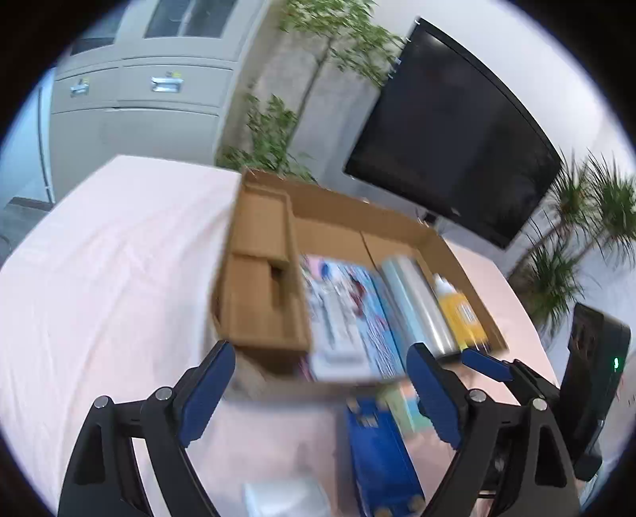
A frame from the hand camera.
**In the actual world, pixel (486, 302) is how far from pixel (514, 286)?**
99.3 centimetres

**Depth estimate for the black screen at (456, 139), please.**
72.0 centimetres

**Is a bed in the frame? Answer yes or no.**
no

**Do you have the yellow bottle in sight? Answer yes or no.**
yes

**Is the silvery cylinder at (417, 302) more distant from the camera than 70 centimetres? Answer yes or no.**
no

